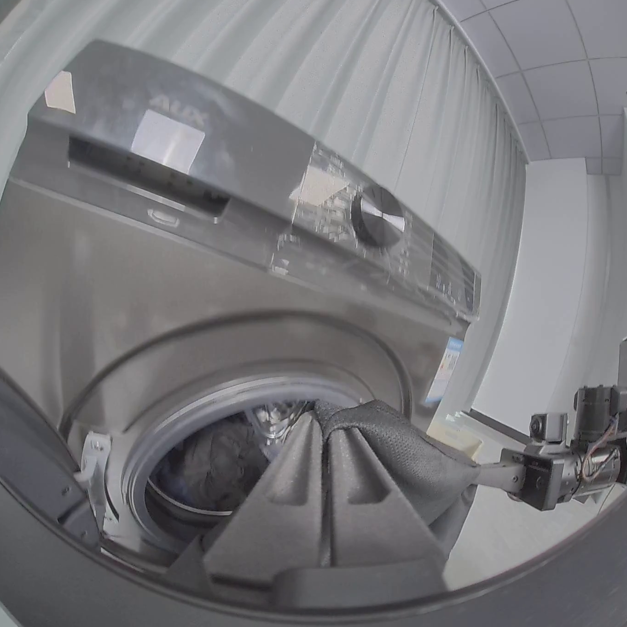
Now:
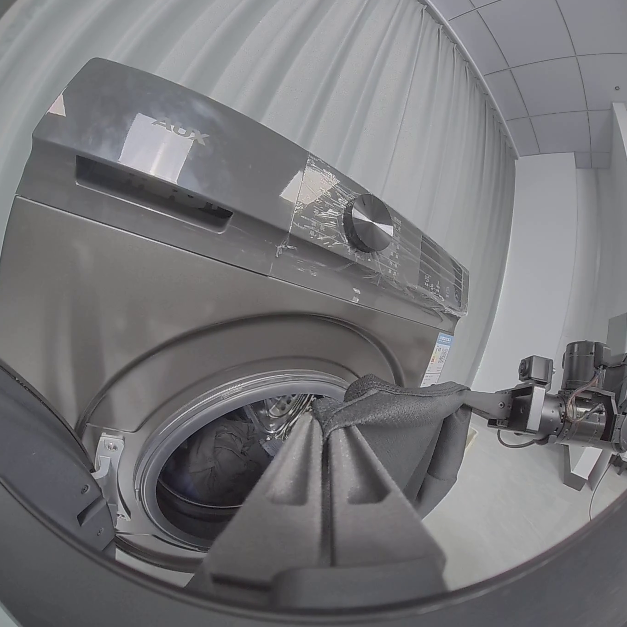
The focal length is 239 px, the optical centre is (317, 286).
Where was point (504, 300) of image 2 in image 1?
[512, 306]
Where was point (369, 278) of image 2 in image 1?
[377, 277]
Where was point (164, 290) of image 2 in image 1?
[157, 280]
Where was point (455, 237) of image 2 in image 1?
[464, 241]
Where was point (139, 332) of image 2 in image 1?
[129, 325]
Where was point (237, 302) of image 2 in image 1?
[235, 296]
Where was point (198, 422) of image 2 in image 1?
[190, 424]
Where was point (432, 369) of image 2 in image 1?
[441, 376]
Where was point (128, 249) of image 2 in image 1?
[120, 235]
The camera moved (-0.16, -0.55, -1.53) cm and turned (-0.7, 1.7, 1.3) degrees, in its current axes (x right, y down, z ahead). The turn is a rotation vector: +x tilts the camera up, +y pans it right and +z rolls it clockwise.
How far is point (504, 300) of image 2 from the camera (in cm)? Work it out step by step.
Match in image 1: (512, 306)
Lens distortion: too large to triangulate
Depth by eye ≈ 204.4 cm
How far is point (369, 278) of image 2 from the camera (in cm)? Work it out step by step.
Match in image 1: (377, 277)
Lens distortion: small
Corrected for the turn = (377, 277) rotated by (0.7, -1.7, -1.3) degrees = (369, 273)
Parallax in y = 273 - 278 = -5 px, too small to triangulate
Depth by eye ≈ 25.2 cm
